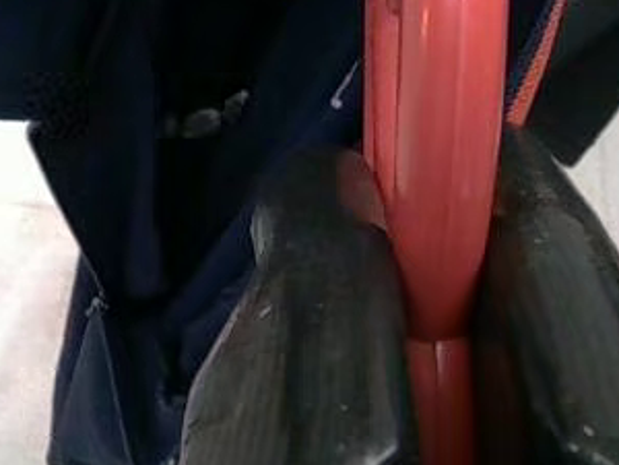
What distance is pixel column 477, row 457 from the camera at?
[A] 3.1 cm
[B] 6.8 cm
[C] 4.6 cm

B

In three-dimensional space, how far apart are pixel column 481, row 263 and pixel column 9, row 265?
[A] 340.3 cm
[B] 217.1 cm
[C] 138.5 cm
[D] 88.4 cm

D

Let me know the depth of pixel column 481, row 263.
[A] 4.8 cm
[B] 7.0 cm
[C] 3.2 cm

B

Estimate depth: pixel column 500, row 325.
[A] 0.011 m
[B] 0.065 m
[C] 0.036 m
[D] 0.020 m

B

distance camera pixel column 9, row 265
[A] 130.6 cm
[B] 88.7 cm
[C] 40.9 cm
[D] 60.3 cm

B

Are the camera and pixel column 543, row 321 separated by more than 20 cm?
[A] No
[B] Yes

A

